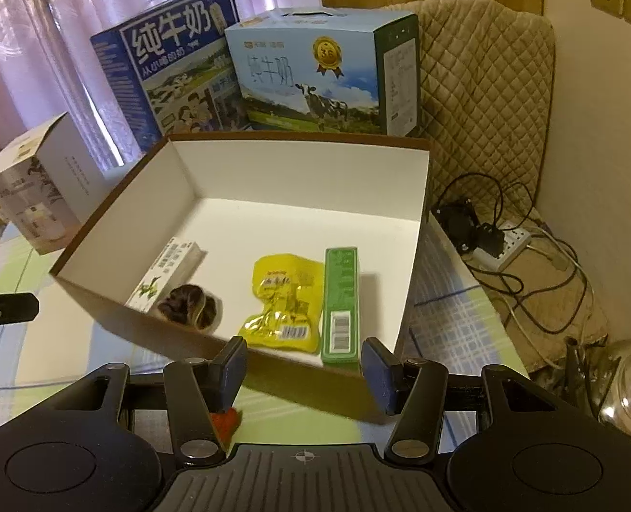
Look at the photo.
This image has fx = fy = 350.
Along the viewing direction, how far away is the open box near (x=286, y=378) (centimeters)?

24.2

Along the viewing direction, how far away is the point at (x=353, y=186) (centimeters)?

40.9

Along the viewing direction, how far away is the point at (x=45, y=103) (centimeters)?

113.2

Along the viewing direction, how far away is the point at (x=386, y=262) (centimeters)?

39.1

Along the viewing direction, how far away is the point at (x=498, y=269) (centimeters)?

71.4

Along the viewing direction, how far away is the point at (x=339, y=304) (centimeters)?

30.0

